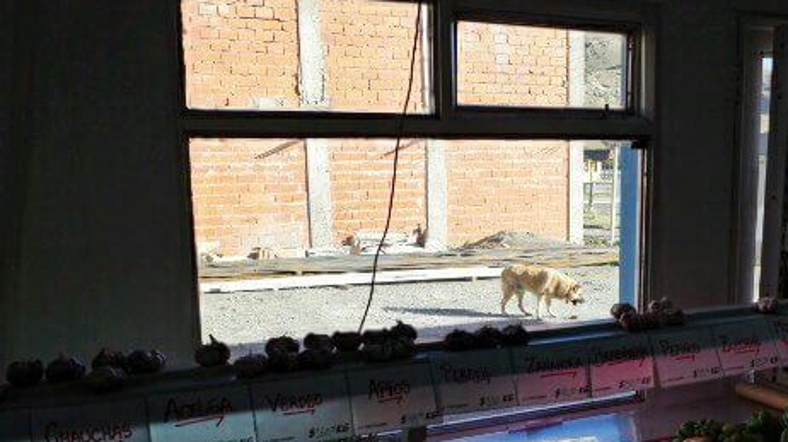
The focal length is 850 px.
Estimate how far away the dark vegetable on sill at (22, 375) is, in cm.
183.9
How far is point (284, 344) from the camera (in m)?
2.105
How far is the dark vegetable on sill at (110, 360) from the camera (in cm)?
198.1
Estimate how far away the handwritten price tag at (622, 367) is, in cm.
228.3
